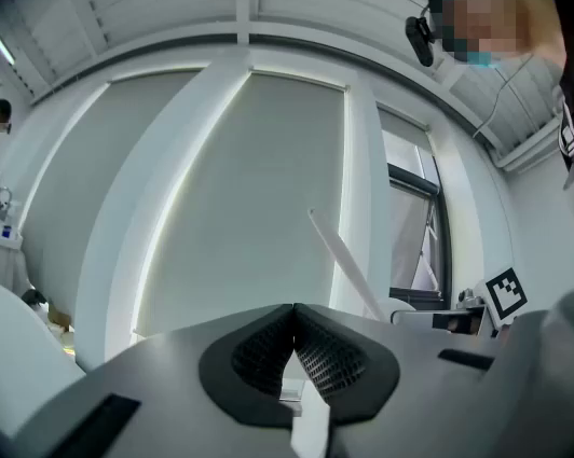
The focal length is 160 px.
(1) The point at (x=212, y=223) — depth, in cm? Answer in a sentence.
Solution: In camera coordinates, the point at (x=212, y=223) has a depth of 67.0 centimeters.
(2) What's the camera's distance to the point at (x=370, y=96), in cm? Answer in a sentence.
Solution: Along the camera's viewing axis, the point at (x=370, y=96) is 78.2 centimeters out.
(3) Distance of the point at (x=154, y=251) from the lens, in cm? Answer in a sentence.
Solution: From the viewpoint of this photo, the point at (x=154, y=251) is 60.9 centimeters away.
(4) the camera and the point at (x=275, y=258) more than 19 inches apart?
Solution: Yes.
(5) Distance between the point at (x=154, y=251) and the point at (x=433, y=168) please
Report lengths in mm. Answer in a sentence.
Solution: distance from the point at (x=154, y=251) to the point at (x=433, y=168) is roughly 1988 millimeters
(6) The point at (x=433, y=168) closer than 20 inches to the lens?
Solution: No.
